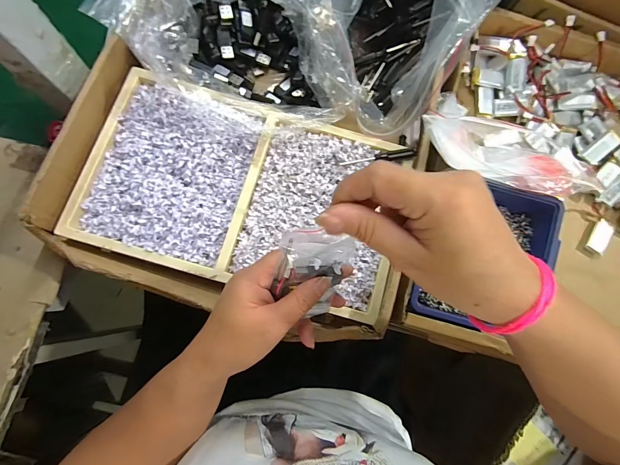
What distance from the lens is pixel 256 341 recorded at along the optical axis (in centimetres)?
22.7

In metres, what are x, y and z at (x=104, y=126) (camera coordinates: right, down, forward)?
(-0.215, -0.111, 0.341)

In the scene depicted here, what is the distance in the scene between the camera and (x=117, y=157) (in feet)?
1.119

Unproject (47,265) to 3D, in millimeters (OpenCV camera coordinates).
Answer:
(-274, 35, 340)

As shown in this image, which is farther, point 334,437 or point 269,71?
point 269,71

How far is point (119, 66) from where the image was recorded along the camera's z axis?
34.7 cm

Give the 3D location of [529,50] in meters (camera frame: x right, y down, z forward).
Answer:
(0.249, -0.206, 0.370)

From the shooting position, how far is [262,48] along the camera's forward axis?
38.4cm

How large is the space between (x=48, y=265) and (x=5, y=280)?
0.045 m

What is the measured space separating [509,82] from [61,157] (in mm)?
490

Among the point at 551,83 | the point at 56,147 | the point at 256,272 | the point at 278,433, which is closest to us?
the point at 256,272

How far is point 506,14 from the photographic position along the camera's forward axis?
0.377 metres

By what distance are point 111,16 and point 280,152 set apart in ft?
0.698

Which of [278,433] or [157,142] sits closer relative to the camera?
[278,433]

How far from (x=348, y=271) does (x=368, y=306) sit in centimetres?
7.5

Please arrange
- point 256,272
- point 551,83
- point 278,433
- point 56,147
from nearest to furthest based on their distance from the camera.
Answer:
point 256,272
point 278,433
point 56,147
point 551,83

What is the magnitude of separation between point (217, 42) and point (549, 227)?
41.0cm

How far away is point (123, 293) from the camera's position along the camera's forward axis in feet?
3.487

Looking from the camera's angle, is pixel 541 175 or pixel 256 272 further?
pixel 541 175

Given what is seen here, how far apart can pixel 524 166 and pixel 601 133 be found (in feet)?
0.467

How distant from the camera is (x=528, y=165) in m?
0.314

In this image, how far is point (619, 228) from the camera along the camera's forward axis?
0.380 metres

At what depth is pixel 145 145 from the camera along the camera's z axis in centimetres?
33.4
